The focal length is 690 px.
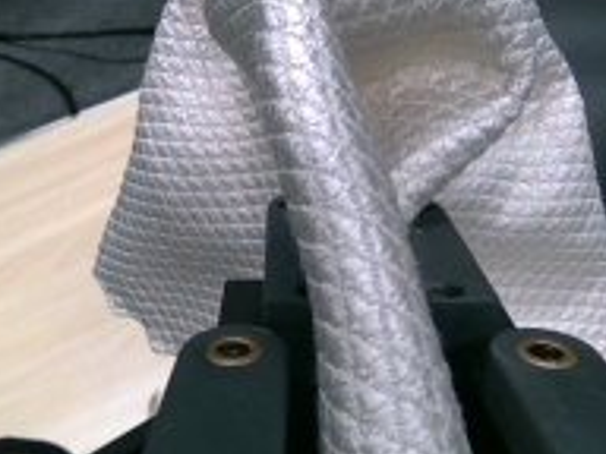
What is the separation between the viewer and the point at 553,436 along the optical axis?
0.063 m

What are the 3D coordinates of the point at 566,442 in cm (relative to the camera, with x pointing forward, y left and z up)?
(6.2, -2.4, -1.9)

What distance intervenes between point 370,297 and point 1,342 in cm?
36.5

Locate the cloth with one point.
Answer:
[380, 149]

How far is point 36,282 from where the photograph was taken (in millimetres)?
405

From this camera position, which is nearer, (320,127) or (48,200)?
(320,127)

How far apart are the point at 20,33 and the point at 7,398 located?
4.303ft

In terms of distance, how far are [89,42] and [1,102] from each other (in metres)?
0.221

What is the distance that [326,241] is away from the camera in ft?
0.260

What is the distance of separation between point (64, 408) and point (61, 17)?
132.6cm

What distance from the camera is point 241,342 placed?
7.8 centimetres

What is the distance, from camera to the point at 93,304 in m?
0.393

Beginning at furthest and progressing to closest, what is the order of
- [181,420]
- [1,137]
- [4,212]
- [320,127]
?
[1,137] → [4,212] → [320,127] → [181,420]

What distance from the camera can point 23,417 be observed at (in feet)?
1.190

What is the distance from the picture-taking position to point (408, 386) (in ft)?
0.234

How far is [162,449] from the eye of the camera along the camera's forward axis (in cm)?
6.0

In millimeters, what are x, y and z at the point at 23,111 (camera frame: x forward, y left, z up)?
(1356, 561, 232)
